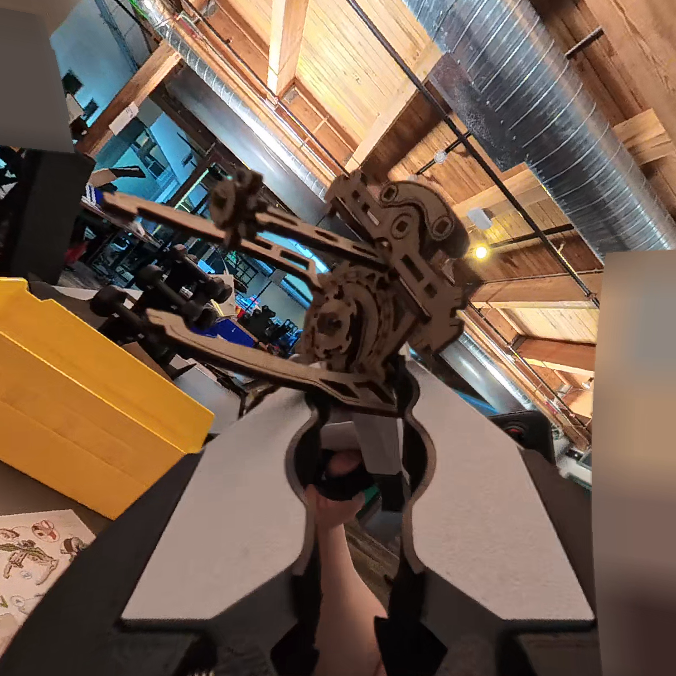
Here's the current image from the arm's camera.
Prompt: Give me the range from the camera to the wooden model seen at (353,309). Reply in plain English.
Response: From where the picture was taken, the wooden model seen at (353,309) is about 13.0 cm away.

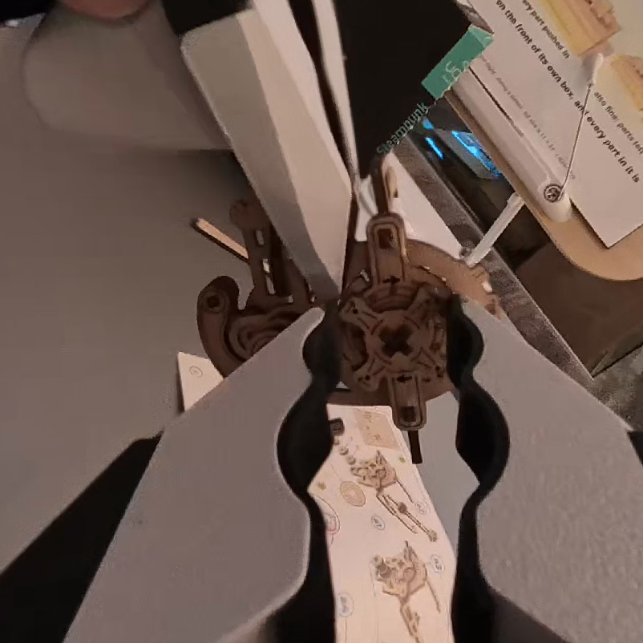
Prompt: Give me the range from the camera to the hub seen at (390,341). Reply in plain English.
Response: From where the picture was taken, the hub seen at (390,341) is about 15.2 cm away.

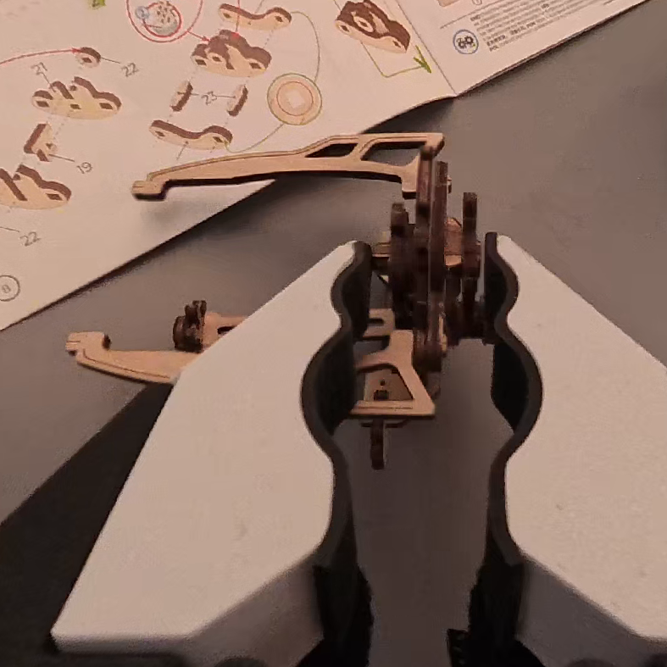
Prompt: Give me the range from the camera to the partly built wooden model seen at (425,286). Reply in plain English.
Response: From where the picture was taken, the partly built wooden model seen at (425,286) is about 14.2 cm away.

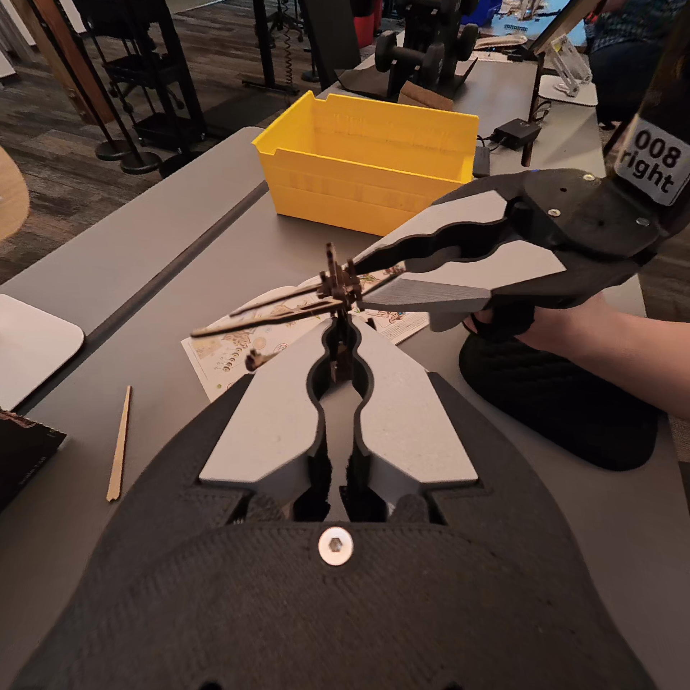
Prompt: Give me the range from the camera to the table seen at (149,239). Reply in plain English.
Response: From where the picture was taken, the table seen at (149,239) is about 41.3 cm away.

